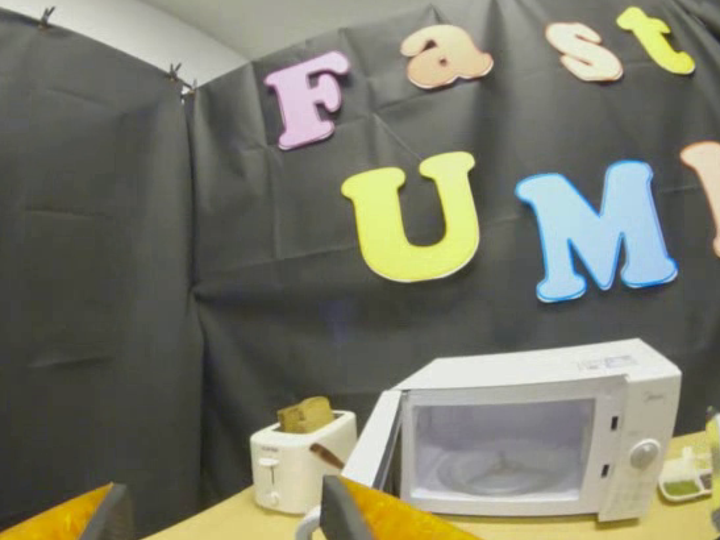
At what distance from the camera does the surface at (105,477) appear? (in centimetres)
75.5 cm.

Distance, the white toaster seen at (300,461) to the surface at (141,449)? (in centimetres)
Around 51.7 cm.

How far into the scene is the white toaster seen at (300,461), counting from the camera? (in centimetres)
65.1 cm, roughly.

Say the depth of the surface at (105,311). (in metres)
That's 0.891 m.

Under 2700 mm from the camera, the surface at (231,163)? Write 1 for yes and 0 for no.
1

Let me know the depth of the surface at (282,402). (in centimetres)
Depth: 108.8 cm.

